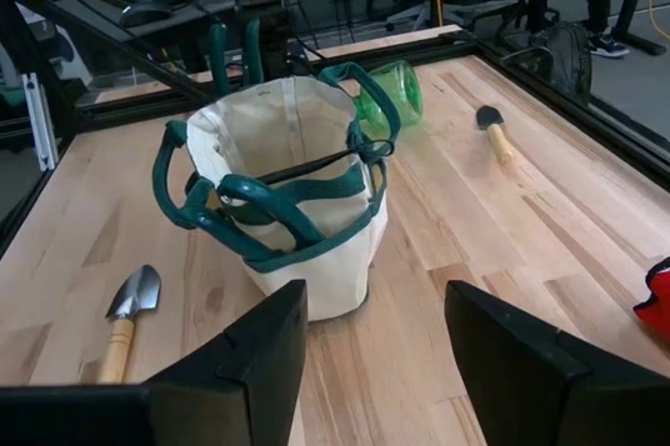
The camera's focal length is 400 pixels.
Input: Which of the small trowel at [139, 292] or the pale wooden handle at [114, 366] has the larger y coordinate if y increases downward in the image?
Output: the pale wooden handle
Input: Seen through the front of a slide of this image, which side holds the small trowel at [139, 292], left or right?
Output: left
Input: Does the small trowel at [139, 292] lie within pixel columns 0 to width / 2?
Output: yes
